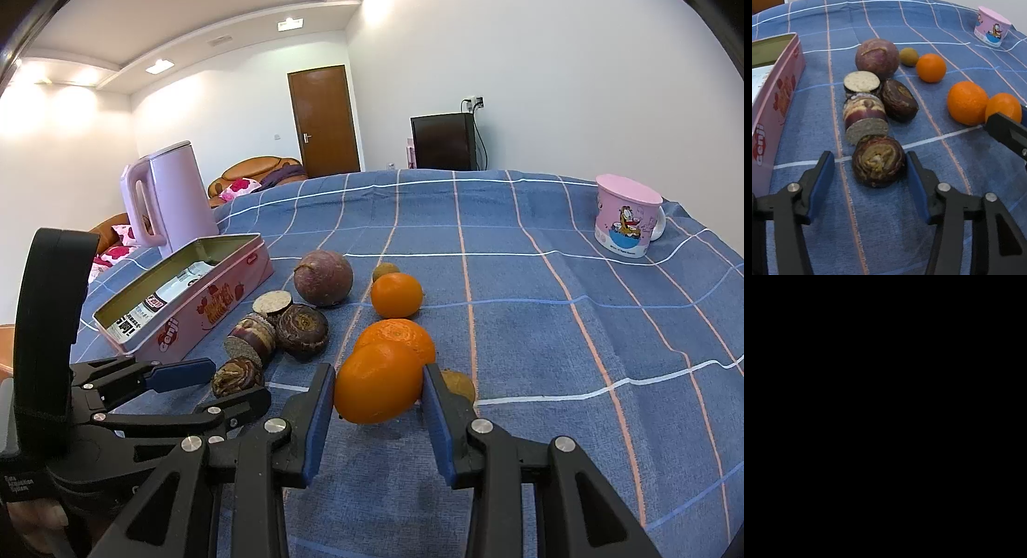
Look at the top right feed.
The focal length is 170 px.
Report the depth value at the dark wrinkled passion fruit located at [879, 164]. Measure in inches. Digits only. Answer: 3.8
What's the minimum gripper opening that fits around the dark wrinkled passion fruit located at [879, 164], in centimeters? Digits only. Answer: 3.4
